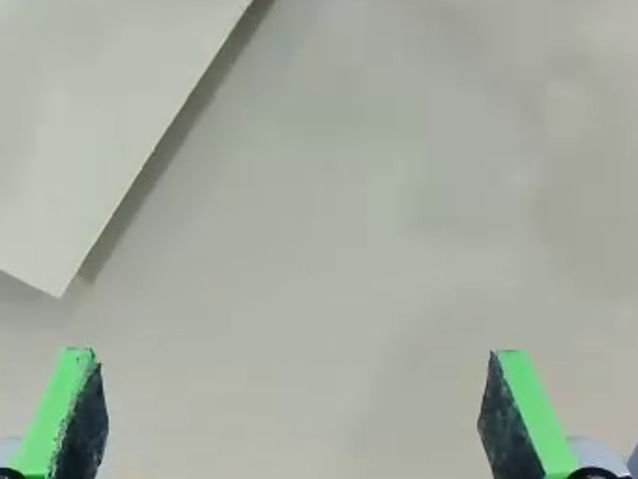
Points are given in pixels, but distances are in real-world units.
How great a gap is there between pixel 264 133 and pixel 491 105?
15.1cm

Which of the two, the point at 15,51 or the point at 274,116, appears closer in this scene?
the point at 15,51

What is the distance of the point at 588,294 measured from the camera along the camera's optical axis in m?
0.438

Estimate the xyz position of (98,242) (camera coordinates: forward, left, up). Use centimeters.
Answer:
(41.4, 14.0, -0.3)

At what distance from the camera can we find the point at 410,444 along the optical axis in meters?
0.427

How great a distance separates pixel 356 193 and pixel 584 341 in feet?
0.615

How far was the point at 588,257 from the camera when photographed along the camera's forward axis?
1.439 ft

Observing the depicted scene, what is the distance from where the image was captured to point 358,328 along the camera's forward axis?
0.426 meters

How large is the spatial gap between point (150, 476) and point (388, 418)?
15.9cm

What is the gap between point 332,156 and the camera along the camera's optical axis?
0.426 metres

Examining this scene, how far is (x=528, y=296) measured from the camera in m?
0.435

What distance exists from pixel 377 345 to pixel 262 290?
3.15 inches

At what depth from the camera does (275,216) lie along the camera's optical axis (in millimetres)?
423

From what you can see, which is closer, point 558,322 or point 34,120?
point 34,120

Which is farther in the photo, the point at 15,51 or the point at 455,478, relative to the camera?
the point at 455,478

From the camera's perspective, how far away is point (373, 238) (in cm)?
42.7

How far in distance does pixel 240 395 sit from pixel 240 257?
0.088 m

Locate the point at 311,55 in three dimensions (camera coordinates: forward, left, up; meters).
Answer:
(0.426, 0.005, 0.119)

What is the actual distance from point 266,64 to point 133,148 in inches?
4.09

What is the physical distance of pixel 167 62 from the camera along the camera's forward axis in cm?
37.6

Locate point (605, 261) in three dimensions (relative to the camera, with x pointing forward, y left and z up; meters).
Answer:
(0.440, -0.197, -0.017)
